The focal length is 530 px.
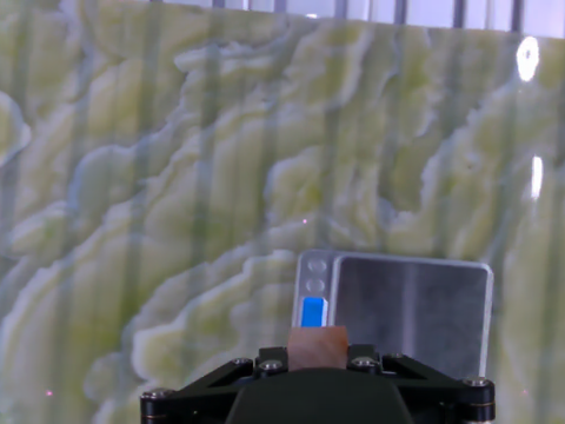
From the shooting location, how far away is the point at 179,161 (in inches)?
13.86

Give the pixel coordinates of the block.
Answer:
(317, 349)

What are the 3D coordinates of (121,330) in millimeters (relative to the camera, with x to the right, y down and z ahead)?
(-103, 76, 349)

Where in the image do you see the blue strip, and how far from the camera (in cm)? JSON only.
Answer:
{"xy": [311, 311], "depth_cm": 33.9}

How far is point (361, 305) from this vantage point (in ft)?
1.104

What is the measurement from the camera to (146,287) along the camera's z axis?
0.350m

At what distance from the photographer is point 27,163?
35.1cm

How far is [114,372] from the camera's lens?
34.8 centimetres

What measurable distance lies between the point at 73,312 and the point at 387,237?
208mm

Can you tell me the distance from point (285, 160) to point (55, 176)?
0.146 m

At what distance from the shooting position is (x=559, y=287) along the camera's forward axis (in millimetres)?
352

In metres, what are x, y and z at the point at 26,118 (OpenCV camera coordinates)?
(-0.162, -0.059, 0.352)

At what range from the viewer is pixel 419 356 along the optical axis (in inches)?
13.20

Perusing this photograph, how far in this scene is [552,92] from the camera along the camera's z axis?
0.353m

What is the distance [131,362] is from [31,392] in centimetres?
6.4

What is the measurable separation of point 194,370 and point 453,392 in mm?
248
